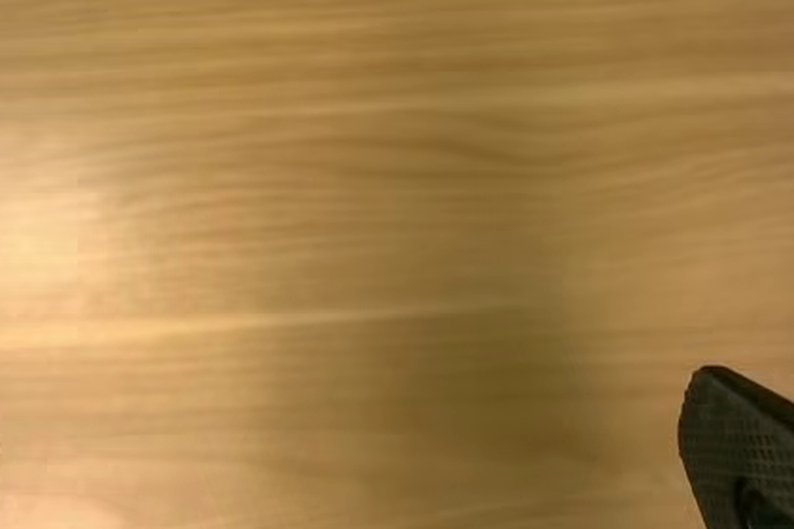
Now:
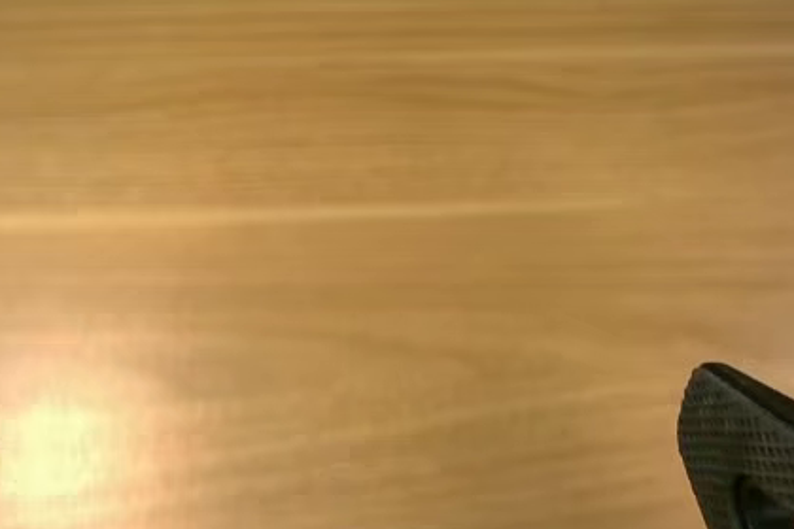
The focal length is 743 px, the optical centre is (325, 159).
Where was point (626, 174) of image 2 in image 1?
[540, 265]
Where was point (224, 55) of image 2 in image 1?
[159, 110]
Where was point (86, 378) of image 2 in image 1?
[49, 514]
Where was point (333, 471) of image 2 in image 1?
out of view
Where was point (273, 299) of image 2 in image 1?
[208, 424]
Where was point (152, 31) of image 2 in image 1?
[82, 72]
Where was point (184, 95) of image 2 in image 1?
[120, 170]
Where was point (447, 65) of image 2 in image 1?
[387, 119]
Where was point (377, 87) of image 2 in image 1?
[314, 153]
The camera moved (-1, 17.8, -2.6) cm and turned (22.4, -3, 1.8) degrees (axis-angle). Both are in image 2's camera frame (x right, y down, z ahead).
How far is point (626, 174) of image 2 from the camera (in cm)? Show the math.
In image 1: (540, 265)
Lens distortion: small
Corrected for the turn = (540, 265) rotated by (-22.4, 3, -1.8) degrees = (628, 593)
Disparity in y = 593 − 174 = 419 px
Pixels from centre = 593 − 159 = 434 px
Depth = (focal length × move down − pixels from centre × move ahead) ÷ disparity = (743 × 17.8 − 434 × (-2.6)) ÷ 419 = (13225.4 − (-1128.4)) ÷ 419 = 14353.8 ÷ 419 = 34.3 cm
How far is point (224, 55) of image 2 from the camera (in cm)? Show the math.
In image 1: (159, 110)
Lens distortion: small
Corrected for the turn = (159, 110) rotated by (-22.4, 3, -1.8) degrees = (195, 413)
Disparity in y = 413 − 55 = 358 px
Pixels from centre = 413 − 159 = 254 px
Depth = (focal length × move down − pixels from centre × move ahead) ÷ disparity = (743 × 17.8 − 254 × (-2.6)) ÷ 358 = (13225.4 − (-660.4)) ÷ 358 = 13885.8 ÷ 358 = 38.8 cm
